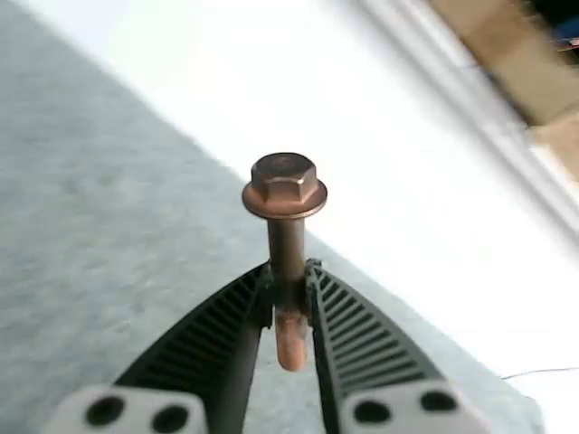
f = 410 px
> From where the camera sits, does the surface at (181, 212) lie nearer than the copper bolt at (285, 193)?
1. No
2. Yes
1
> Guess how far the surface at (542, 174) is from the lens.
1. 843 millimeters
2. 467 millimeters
2
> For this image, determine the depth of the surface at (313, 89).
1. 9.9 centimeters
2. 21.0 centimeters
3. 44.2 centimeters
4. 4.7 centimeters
3
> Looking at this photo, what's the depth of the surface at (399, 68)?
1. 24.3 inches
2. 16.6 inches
2
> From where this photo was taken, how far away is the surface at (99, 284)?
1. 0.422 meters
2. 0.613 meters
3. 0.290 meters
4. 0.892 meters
3
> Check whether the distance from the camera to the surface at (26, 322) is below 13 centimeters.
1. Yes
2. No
2
